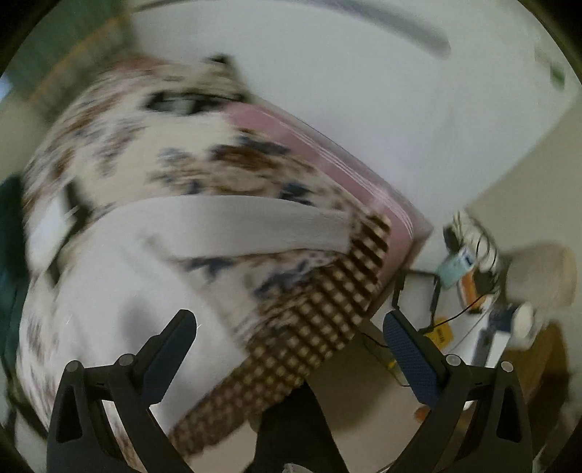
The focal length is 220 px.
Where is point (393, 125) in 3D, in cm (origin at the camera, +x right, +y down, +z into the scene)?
(19.4, -23.0, 34.8)

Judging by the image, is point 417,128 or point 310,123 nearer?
point 417,128

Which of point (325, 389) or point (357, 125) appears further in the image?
point (325, 389)

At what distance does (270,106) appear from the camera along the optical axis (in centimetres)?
52.8

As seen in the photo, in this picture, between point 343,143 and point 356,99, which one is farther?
point 343,143

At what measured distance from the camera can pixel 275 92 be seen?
19.17 inches

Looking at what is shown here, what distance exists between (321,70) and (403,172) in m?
0.28

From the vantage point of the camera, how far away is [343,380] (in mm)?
745

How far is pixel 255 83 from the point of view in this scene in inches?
19.64

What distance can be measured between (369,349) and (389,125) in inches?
30.37

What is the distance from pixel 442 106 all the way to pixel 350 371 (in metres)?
0.88

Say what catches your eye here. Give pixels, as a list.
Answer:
- sweater (108,284)

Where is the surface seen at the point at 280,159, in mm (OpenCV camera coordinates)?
(-23, -192, 470)

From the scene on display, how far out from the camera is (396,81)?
0.27 meters

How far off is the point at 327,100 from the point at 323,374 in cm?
88.8

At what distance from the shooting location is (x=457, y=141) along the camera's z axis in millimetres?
267

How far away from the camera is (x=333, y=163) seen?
1.531 feet

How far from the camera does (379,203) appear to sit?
446mm
